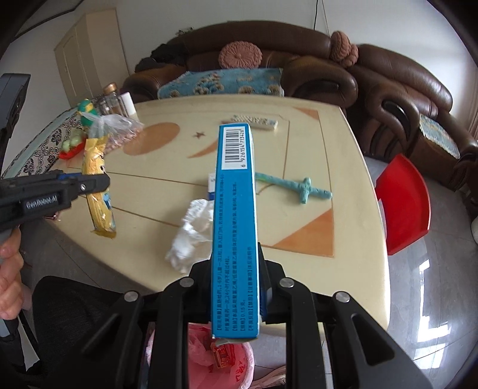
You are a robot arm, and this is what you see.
Relative to the plastic bag near column 122, row 129, is the camera's pointing error a rightward one?
Answer: yes
If this image were displayed normally, would the plastic bag near column 122, row 129 show up on the left or right half?
Answer: left
